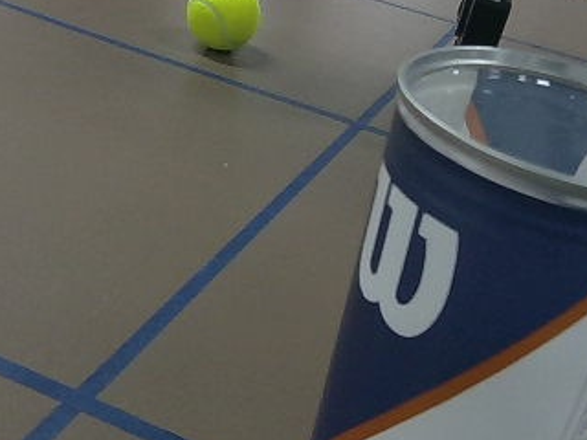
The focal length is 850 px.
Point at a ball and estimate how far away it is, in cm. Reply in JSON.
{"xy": [224, 10], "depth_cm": 76.4}
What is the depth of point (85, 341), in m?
0.410
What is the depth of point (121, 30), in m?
0.794
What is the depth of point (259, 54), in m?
0.813
